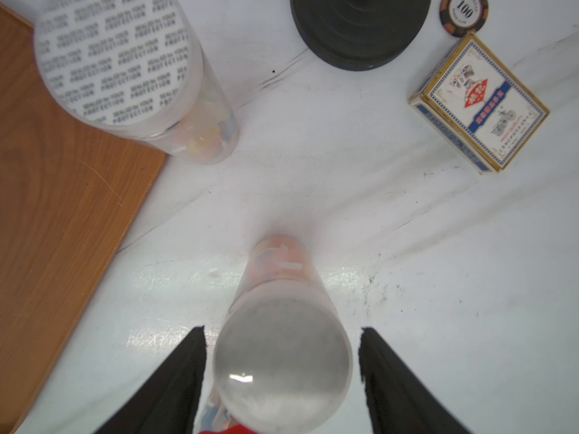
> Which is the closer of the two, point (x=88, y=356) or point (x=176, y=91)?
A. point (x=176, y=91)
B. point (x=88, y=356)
A
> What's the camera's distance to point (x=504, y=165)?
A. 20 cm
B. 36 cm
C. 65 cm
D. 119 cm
A
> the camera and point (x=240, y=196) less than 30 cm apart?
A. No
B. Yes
B
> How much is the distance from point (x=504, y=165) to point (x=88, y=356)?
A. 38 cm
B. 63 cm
A
